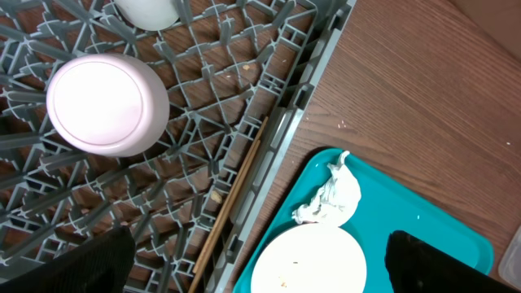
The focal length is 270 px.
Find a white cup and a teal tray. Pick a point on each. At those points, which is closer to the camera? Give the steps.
White cup: at (107, 96), depth ≈ 25.8 cm
Teal tray: at (393, 210), depth ≈ 44.1 cm
Comparison: 25.8 < 44.1
Closer: white cup
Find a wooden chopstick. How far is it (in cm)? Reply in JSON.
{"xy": [205, 255], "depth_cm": 37.8}
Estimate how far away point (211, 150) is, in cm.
36.7
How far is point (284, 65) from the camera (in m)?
0.375
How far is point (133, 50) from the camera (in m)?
0.332
